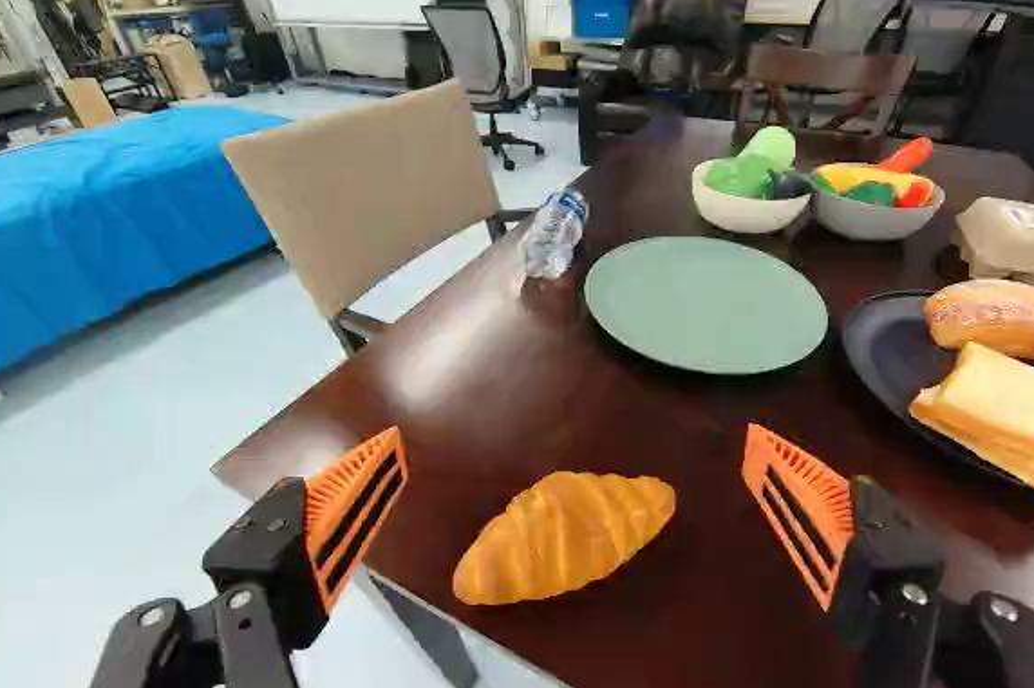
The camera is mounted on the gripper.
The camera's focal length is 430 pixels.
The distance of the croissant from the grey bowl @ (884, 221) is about 56.9 cm.
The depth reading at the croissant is 24.5 cm.
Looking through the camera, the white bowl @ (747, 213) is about 58.2 cm away.
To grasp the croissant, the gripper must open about 6.4 cm.
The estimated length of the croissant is 13.1 cm.
